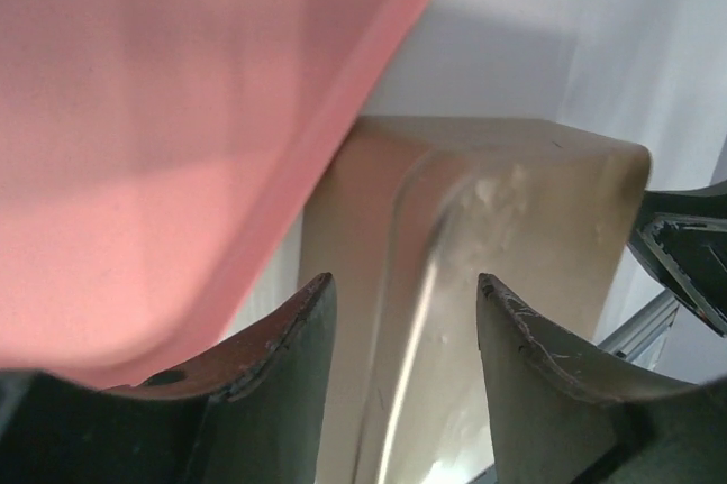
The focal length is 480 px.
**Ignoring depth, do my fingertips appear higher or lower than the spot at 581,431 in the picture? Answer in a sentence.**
The fingertips are higher in the picture.

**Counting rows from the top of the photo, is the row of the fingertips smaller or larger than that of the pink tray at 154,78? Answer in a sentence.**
The row number is larger for the fingertips.

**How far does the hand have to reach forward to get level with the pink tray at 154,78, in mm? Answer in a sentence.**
For the fingertips to be even with the pink tray at 154,78, the arm must advance 41 millimeters.

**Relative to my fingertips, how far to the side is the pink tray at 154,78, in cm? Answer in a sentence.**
Measured sideways from the fingers, the position of the pink tray at 154,78 is 7.3 centimeters left.

